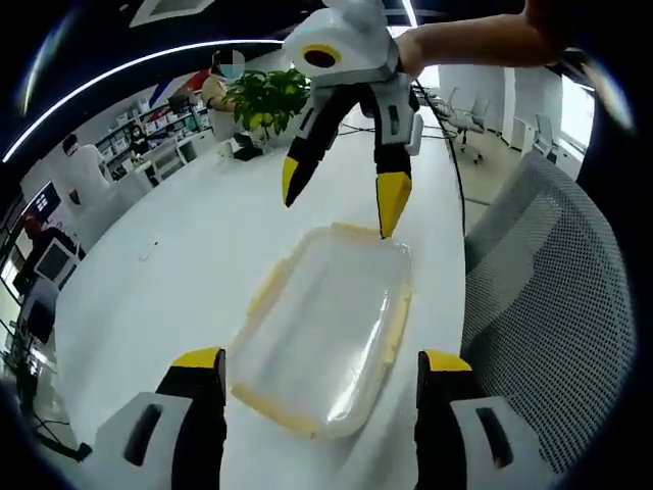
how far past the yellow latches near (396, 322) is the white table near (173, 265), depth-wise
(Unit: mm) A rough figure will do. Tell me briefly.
About 117 millimetres further away.
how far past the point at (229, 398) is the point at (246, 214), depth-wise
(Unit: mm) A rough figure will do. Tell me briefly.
About 234 millimetres further away.
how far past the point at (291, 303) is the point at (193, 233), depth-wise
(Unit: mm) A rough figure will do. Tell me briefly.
About 146 millimetres further away.
